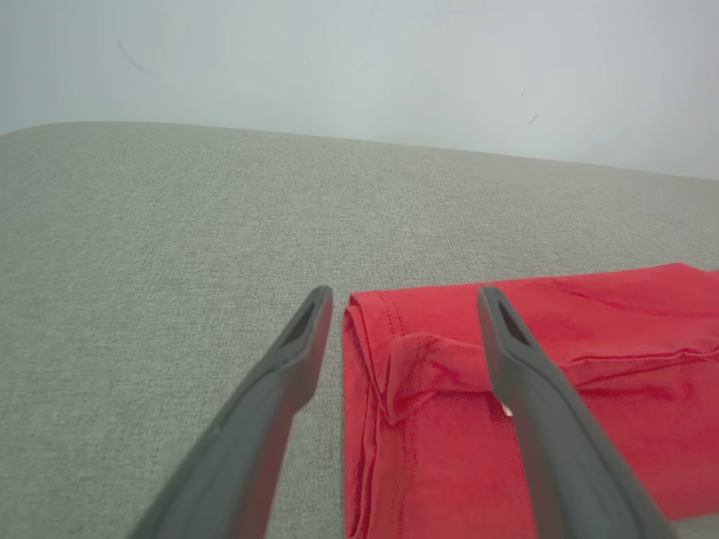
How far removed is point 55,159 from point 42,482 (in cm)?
26.6

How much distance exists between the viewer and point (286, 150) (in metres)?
0.334

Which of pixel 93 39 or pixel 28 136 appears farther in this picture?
pixel 93 39

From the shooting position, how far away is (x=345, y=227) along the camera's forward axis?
0.809 ft

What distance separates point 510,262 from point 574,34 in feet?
1.408

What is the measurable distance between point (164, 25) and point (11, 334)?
0.418m

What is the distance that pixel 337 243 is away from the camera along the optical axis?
23.4 cm

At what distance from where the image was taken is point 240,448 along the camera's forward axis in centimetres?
6.4

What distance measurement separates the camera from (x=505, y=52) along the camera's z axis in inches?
18.23

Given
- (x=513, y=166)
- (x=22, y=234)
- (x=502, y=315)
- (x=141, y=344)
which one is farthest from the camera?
(x=513, y=166)

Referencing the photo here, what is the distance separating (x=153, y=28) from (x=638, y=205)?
0.577 metres

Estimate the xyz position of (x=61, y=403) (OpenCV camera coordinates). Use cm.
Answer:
(-12.2, 5.5, 15.9)

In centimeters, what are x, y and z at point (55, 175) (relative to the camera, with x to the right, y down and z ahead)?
(-22.4, -7.0, 28.2)

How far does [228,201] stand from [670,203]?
0.423 metres

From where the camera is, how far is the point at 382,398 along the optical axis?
15.7 cm

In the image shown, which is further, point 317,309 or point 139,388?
point 139,388

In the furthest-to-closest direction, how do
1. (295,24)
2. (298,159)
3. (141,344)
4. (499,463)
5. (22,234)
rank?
(295,24), (298,159), (22,234), (141,344), (499,463)

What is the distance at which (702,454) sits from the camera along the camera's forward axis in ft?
0.497

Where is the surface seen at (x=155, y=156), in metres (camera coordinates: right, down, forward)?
(-0.166, -0.092, 0.309)

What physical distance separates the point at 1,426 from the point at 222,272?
0.108m

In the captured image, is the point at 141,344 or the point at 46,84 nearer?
the point at 141,344

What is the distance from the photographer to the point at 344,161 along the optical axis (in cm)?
32.7

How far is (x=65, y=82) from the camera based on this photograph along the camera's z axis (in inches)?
18.71
